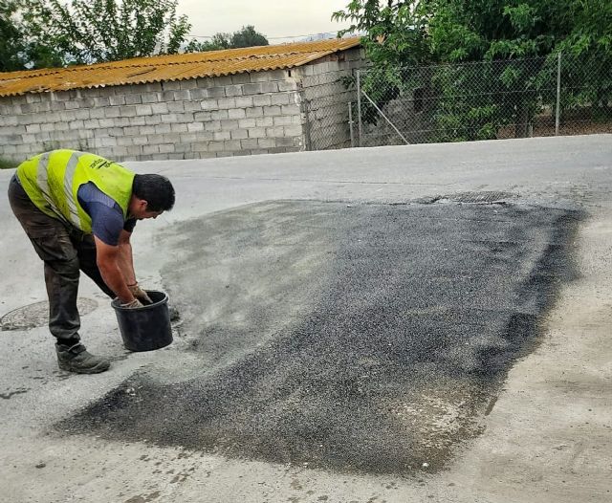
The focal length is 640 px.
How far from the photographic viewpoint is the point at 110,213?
3633 millimetres

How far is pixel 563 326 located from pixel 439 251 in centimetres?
172

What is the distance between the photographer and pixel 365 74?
15.3 meters

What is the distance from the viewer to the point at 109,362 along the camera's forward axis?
425 cm

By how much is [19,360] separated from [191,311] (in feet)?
4.27

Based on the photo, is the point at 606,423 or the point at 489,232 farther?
the point at 489,232

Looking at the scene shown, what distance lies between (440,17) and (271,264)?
10273mm

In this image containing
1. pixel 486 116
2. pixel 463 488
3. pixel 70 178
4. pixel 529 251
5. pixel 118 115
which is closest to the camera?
pixel 463 488

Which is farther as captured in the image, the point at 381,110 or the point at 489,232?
the point at 381,110

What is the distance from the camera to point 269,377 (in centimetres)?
390

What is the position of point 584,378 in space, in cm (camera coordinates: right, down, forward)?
(155, 71, 358)

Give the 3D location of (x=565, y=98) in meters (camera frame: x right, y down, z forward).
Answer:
(5.36, -3.15, 13.26)

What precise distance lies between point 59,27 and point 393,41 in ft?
53.7

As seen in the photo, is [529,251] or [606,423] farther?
[529,251]

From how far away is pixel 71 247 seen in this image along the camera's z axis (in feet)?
13.3

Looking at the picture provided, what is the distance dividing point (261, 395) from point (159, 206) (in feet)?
4.13

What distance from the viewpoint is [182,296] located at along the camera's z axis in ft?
18.0

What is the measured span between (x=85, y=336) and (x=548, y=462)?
338cm

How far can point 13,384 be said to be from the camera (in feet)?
13.6

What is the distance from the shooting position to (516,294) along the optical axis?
4.80 metres

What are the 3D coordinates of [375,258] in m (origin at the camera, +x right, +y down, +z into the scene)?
(0.63, 0.07, 5.82)

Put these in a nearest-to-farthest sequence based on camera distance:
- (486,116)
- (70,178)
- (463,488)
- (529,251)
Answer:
(463,488), (70,178), (529,251), (486,116)

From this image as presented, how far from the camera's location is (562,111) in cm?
1341
